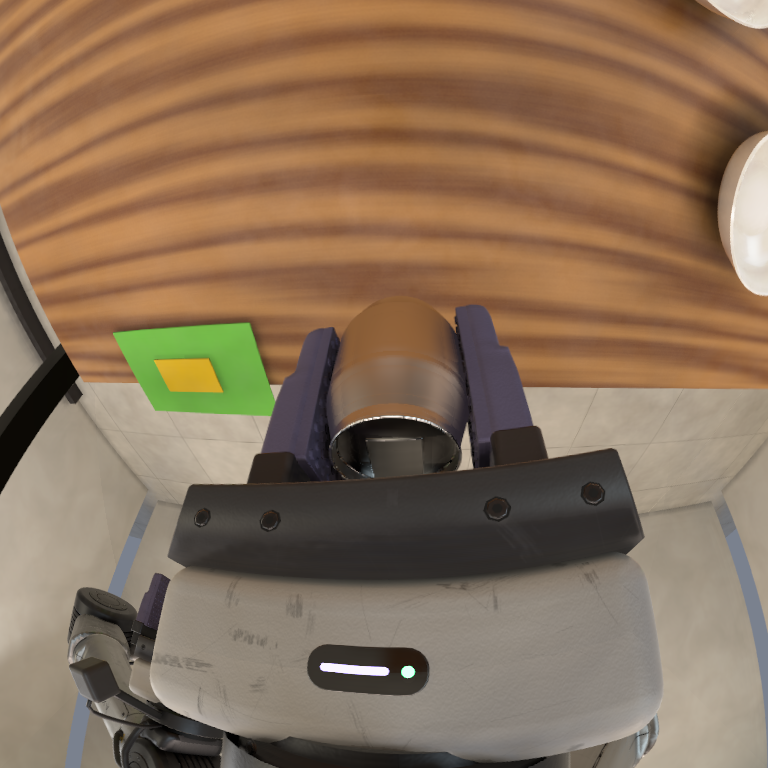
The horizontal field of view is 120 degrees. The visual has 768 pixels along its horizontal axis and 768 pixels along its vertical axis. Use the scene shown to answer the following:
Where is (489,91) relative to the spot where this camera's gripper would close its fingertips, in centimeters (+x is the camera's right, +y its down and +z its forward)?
(6.5, -19.0, 5.7)

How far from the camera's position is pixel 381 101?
0.658ft

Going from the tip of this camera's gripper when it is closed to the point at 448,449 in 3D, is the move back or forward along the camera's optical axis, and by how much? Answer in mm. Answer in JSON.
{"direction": "back", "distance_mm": 40}

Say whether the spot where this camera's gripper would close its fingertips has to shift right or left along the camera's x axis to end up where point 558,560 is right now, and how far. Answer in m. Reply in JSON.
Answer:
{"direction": "right", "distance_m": 0.022}

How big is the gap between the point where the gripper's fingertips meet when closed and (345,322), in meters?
0.209

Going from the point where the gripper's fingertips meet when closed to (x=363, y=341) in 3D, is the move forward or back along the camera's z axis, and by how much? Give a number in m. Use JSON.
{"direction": "back", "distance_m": 0.033}

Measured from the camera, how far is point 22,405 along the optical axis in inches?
16.12

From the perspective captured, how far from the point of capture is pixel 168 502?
94.15 inches

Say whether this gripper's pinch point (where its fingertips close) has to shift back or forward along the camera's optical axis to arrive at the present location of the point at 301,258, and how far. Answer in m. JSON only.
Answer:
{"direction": "forward", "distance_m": 0.158}

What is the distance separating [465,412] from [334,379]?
0.116 feet

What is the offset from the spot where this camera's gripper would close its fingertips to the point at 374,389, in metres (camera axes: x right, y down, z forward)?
(-0.009, 0.011, -0.046)

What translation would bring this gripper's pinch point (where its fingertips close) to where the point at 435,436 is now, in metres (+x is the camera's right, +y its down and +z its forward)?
(0.005, 0.022, -0.043)

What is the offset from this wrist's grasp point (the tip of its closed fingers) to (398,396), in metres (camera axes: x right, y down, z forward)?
(-0.004, 0.012, -0.048)

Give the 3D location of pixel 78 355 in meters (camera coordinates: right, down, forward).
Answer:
(-0.416, -0.039, 0.380)

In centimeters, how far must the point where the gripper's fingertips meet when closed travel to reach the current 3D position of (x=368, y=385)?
4.7

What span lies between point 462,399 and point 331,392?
0.111 feet

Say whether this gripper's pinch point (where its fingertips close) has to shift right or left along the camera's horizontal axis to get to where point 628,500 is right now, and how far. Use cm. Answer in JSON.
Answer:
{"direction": "right", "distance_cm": 3.6}

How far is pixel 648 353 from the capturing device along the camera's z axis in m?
0.323

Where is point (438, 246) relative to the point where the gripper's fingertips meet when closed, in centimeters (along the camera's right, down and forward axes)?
(3.6, -9.9, 14.4)

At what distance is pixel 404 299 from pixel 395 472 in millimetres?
52
